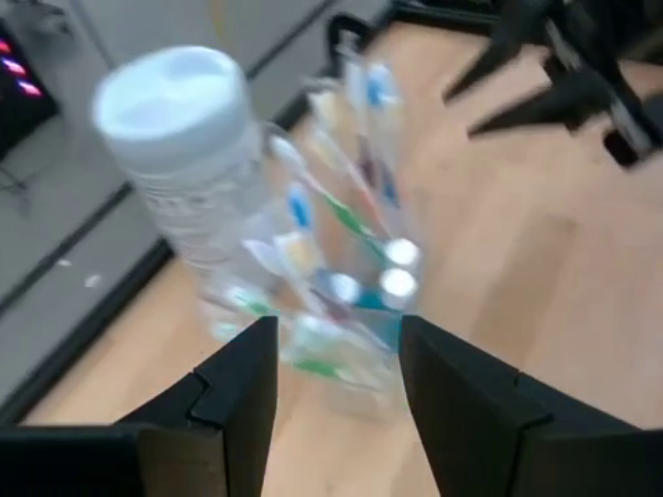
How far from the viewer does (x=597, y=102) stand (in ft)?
0.95

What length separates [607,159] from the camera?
495 mm

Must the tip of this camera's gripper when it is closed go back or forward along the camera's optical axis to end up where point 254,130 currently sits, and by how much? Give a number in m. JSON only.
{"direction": "forward", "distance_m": 0.203}

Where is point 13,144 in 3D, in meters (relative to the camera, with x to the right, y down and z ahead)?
(-1.573, -0.516, 2.079)

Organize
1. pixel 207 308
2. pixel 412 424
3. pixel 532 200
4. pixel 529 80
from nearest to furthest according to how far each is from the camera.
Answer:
pixel 412 424
pixel 207 308
pixel 532 200
pixel 529 80

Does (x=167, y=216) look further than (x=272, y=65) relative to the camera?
No

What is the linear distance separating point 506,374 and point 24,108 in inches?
102.17

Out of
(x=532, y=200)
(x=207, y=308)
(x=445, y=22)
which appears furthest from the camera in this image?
(x=445, y=22)

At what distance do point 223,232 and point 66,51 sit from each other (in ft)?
9.53

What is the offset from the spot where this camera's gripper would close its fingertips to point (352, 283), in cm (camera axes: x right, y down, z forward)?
(1.4, 0.6, 22.0)

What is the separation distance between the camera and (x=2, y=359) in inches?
54.87

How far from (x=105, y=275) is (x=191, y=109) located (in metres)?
1.49

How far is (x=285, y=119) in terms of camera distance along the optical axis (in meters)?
0.57

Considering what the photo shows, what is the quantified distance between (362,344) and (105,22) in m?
3.13

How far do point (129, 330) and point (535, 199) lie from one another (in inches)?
16.91

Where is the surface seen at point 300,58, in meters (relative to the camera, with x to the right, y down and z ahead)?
(-0.156, -0.935, 2.204)

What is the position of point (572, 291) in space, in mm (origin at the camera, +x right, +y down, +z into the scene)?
(210, 38, 408)

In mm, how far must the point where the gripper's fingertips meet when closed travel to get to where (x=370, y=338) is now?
202

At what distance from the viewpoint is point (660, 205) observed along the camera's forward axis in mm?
454

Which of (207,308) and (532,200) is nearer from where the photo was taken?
(207,308)

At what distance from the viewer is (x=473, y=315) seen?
1.325 ft

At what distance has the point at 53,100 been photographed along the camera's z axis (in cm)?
216.0

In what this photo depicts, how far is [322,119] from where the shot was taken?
31.3 centimetres

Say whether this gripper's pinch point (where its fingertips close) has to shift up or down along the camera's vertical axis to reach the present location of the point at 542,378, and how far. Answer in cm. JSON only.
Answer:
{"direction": "down", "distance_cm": 8.3}

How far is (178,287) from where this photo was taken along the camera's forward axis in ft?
1.48

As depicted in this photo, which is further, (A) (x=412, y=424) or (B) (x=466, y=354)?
(A) (x=412, y=424)

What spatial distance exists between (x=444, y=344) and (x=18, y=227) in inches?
83.69
